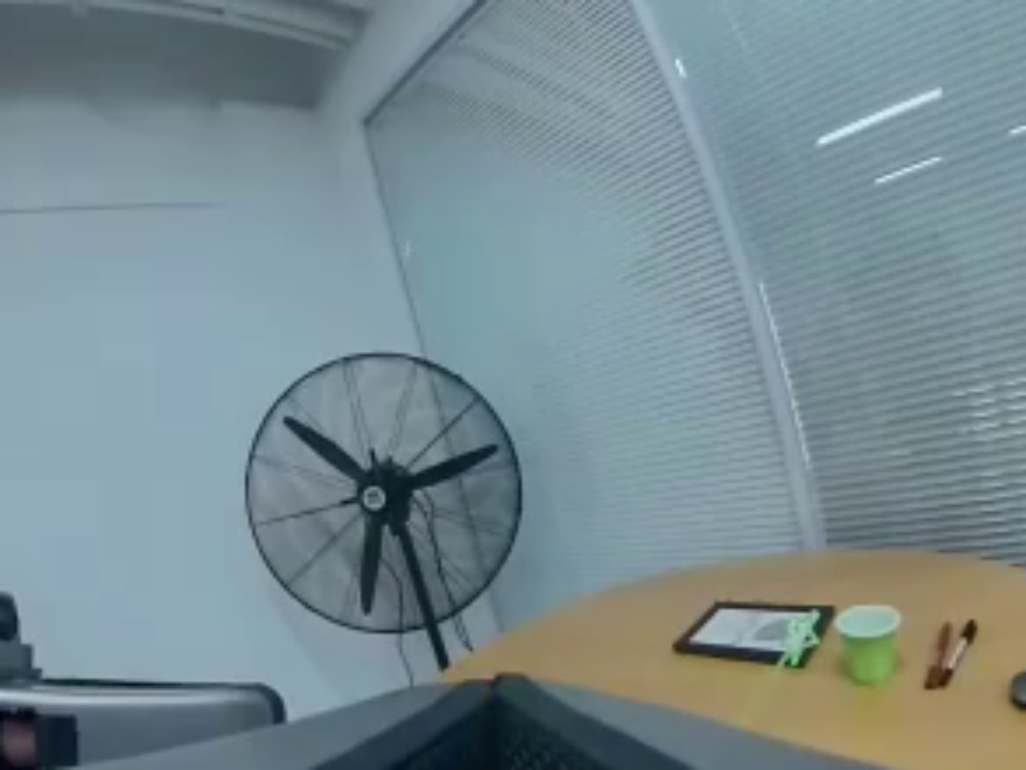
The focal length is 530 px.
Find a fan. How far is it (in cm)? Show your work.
Pixel: (386, 477)
Endpoints: (261, 431), (505, 553)
Apparent size = sqrt((505 - 261)^2 + (553 - 431)^2) = 273 px
Real size ≈ 75.7 cm
Distance from the camera = focal length * real size / apparent size = 530 * 75.7 / 273 = 147.0 cm
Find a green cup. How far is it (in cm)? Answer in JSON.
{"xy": [866, 624], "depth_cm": 51.6}
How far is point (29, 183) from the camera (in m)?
1.263
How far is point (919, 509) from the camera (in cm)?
87.3
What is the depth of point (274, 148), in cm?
182.9
